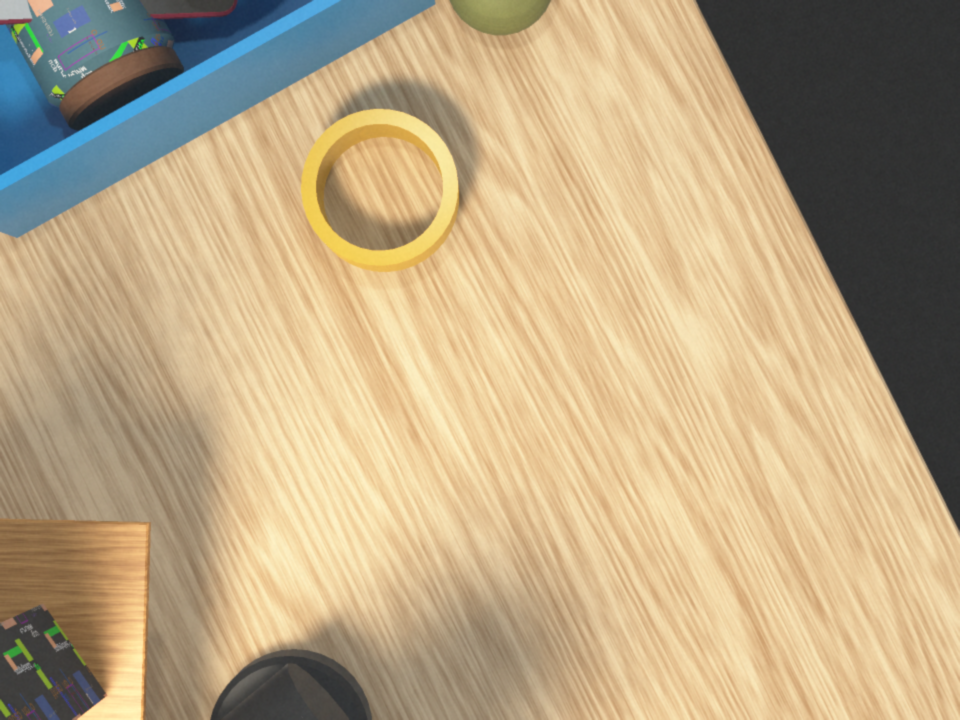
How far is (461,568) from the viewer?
39.58 inches

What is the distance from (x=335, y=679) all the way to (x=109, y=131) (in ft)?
1.140

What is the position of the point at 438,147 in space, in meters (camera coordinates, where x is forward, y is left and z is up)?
(0.964, 0.025, 0.127)

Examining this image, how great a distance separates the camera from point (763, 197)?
1.012m

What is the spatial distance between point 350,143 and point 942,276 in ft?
3.028

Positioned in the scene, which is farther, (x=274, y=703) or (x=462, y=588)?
(x=462, y=588)

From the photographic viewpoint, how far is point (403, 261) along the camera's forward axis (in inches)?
37.89

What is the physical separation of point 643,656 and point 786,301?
0.238 meters

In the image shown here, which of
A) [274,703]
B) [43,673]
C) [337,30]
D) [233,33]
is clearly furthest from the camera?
[233,33]

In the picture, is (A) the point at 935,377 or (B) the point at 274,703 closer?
(B) the point at 274,703

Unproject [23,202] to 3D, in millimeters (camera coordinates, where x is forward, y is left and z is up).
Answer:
(940, 266, 92)

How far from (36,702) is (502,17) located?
478 millimetres

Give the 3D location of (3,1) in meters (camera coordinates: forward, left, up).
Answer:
(0.929, 0.274, 0.206)

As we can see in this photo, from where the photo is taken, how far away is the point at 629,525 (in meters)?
1.006

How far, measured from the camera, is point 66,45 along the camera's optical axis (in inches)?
36.57

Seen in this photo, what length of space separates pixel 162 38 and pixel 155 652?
375mm

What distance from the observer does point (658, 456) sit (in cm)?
100.7

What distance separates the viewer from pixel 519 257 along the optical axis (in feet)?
3.316

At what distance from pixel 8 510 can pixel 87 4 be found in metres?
0.315

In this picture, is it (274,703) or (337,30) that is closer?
(274,703)

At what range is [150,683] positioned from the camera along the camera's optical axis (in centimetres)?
100.4

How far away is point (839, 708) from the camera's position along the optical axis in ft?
3.290

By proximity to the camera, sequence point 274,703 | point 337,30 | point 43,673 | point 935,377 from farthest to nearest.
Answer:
point 935,377
point 337,30
point 274,703
point 43,673
